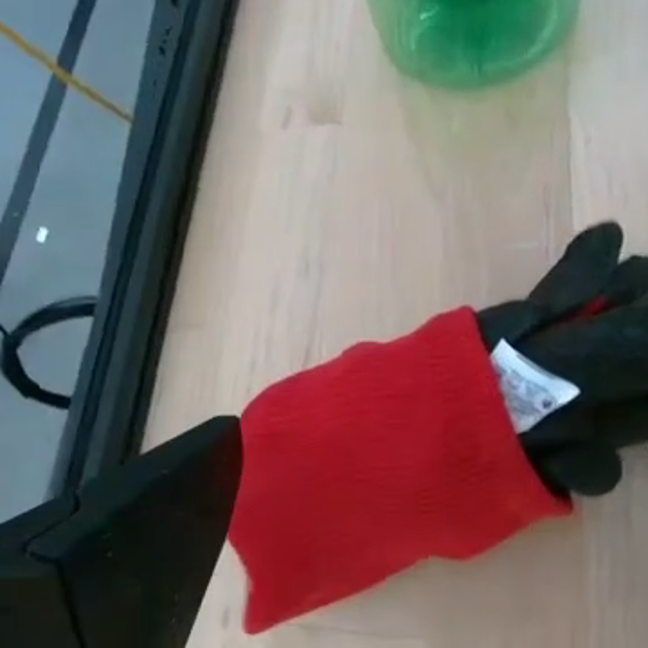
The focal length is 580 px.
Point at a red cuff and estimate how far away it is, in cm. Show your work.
Location: (391, 479)
Edges: (333, 361), (407, 566)
Span in pixels = √((407 − 333)² + (566 − 361)²) = 218 px
Actual span ≈ 5.5 cm
Distance = focal length × actual span ÷ span in pixels = 580 × 5.5 ÷ 218 = 14.6 cm
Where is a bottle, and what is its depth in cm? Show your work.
Location: (463, 44)
Edges: (384, 44), (558, 44)
Span in pixels = 558 − 384 = 174 px
Actual span ≈ 7.2 cm
Distance = focal length × actual span ÷ span in pixels = 580 × 7.2 ÷ 174 = 24.0 cm
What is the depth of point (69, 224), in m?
1.47
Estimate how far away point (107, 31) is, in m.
1.73
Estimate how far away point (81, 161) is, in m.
1.54
